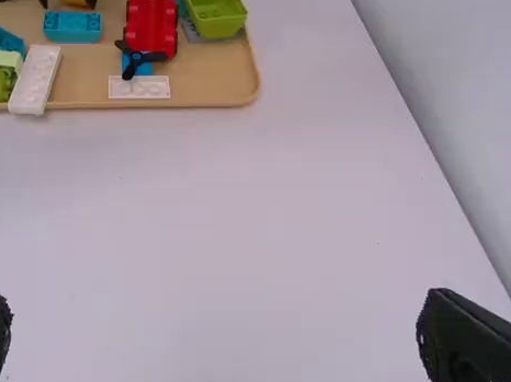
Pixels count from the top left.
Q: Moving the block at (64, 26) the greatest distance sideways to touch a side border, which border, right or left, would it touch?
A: right
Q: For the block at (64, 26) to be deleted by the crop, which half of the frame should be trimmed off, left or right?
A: left
